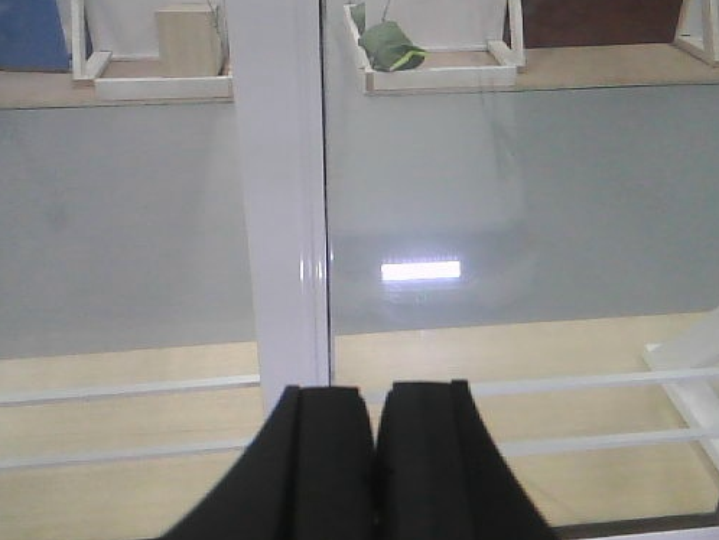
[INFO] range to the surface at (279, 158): 26 inches
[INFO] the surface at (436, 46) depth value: 24 inches
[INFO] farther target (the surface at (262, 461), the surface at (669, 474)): The surface at (669, 474)
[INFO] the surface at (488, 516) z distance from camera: 3 inches
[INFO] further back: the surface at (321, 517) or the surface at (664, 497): The surface at (664, 497)
